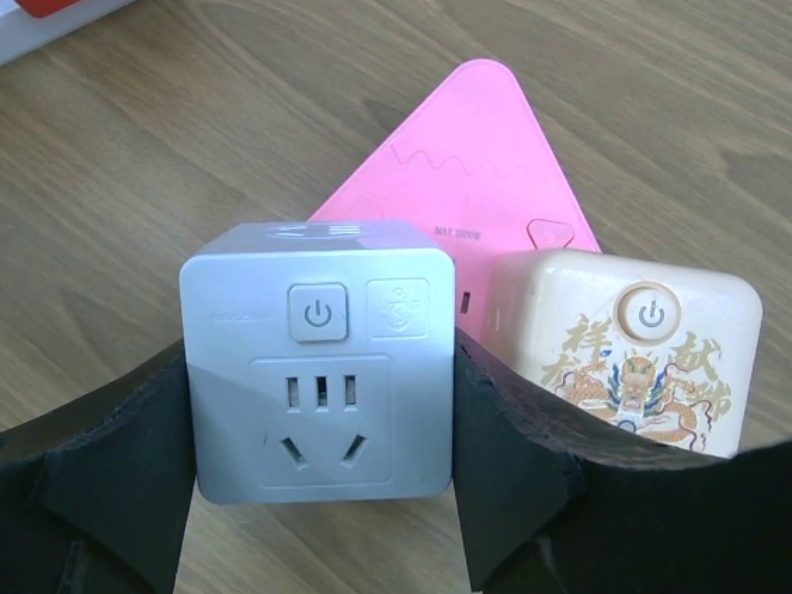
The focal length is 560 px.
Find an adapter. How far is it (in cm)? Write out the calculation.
Position in the image: (319, 325)
Opposite edges: (187, 364), (452, 359)
Apparent span = √((452 - 187)² + (364 - 359)²) = 265 px
True span ≈ 5.7 cm
Depth = focal length · true span / apparent span = 560 · 5.7 / 265 = 12.0 cm
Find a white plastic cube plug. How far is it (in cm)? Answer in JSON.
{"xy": [646, 344], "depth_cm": 13.3}
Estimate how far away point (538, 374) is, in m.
0.135
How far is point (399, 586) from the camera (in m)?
0.207
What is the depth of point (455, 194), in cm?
19.4
